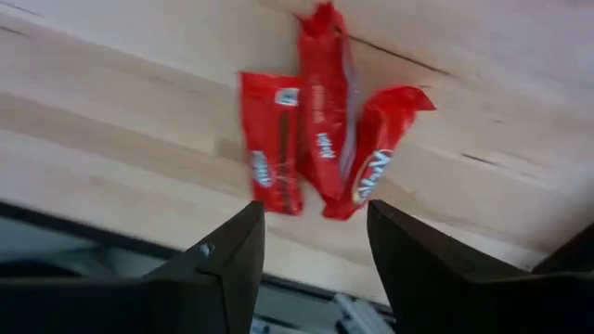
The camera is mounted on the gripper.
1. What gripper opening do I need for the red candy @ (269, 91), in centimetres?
About 2.5 centimetres
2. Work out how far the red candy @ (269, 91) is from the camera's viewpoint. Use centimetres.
About 13.7 centimetres
